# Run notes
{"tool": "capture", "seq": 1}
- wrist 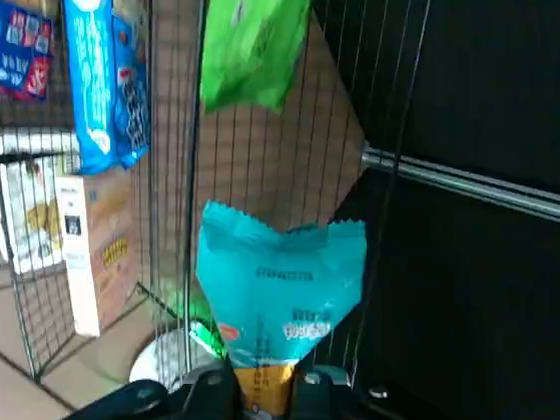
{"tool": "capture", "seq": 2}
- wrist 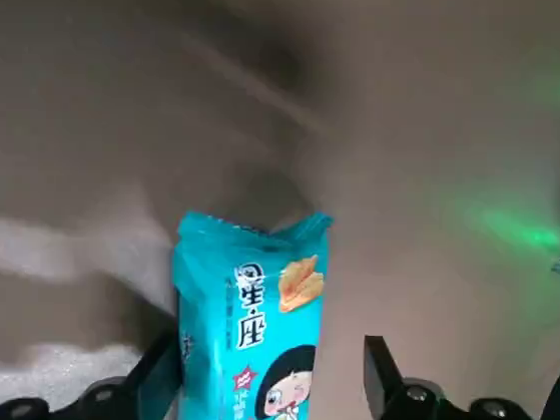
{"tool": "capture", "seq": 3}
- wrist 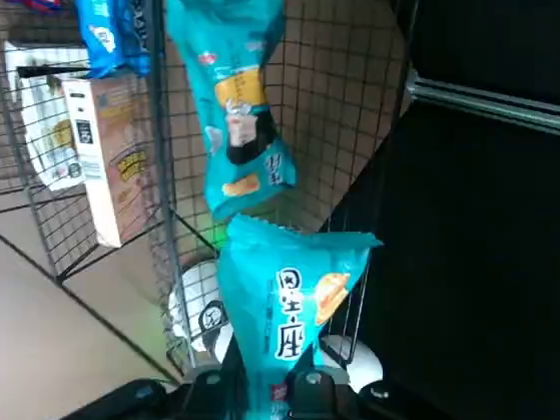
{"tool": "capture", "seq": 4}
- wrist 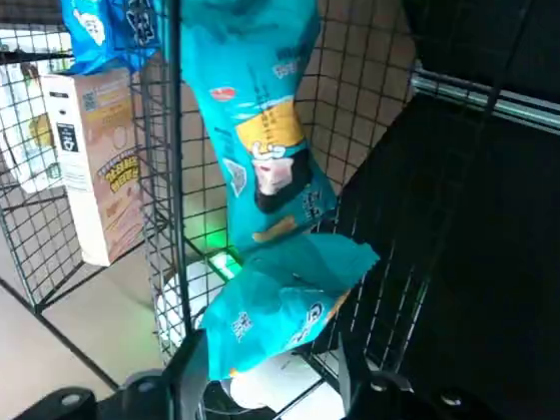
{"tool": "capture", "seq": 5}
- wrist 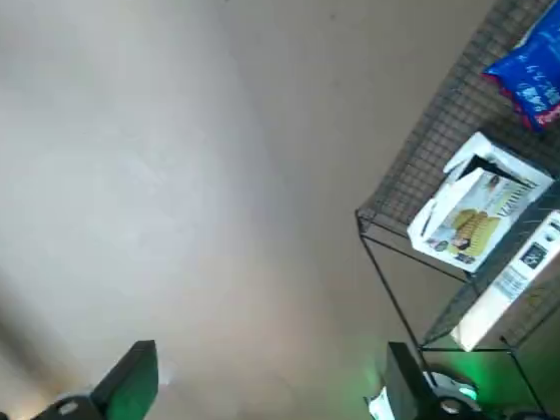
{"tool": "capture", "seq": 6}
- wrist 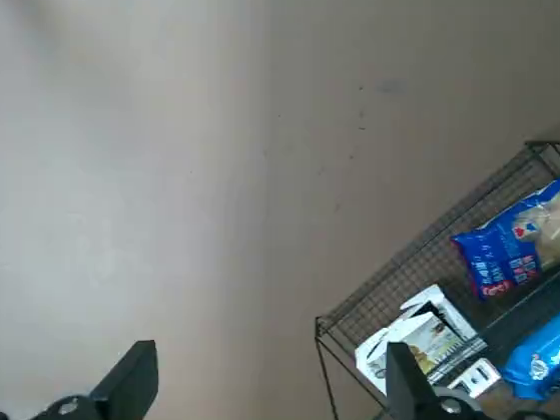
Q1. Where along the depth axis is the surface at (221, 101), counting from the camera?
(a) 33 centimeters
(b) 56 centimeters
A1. (b)

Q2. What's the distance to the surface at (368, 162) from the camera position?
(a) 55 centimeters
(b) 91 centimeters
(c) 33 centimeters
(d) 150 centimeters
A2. (a)

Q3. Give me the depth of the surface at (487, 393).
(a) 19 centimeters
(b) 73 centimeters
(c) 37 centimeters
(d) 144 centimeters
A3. (c)

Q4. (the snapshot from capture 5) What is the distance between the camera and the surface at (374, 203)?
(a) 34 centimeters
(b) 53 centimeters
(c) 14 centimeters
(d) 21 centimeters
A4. (b)

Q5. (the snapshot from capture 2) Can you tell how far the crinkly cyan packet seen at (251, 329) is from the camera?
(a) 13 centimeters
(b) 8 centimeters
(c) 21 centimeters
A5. (a)

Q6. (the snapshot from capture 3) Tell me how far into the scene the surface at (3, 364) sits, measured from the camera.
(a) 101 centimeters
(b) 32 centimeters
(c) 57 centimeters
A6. (c)

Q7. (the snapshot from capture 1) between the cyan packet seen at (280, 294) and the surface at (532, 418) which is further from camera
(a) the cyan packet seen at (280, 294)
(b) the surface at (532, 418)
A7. (b)

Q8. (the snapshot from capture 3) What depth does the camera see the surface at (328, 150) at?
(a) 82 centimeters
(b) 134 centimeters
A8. (a)

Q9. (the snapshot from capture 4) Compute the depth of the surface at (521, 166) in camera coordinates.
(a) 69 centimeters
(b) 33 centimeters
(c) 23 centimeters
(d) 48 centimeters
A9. (a)

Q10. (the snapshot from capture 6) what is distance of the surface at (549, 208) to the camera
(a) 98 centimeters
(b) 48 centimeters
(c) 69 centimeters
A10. (b)

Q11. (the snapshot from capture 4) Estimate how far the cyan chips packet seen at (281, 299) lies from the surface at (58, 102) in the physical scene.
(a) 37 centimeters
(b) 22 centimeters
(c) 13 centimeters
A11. (b)

